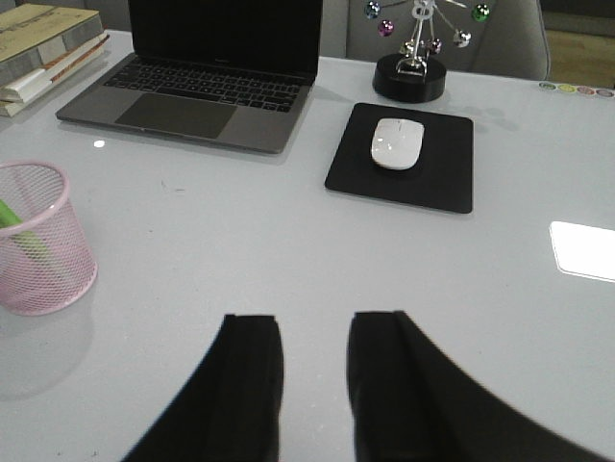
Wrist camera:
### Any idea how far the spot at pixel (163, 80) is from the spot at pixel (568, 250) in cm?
The real-world distance between the spot at pixel (163, 80) and the spot at pixel (568, 250) is approximately 57 centimeters.

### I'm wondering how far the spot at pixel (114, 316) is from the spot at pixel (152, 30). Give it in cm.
The vector from the spot at pixel (152, 30) to the spot at pixel (114, 316) has a length of 51 centimeters.

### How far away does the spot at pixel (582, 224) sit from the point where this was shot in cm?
The distance between the lens and the spot at pixel (582, 224) is 50 centimeters.

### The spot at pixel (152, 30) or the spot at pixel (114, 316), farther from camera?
Seen from the camera, of the spot at pixel (152, 30) and the spot at pixel (114, 316) the further one is the spot at pixel (152, 30).

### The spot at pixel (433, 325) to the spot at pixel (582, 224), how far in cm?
Taking depth into account, the spot at pixel (433, 325) and the spot at pixel (582, 224) are 22 centimeters apart.

